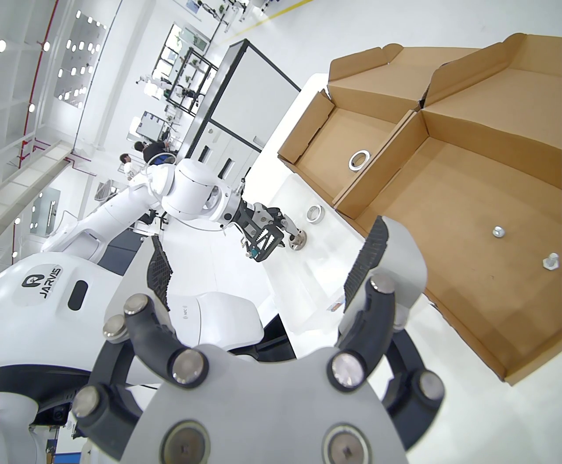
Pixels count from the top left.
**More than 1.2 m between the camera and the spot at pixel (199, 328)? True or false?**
False

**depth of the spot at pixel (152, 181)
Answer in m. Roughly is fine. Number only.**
0.4

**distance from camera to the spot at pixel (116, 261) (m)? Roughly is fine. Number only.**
3.7

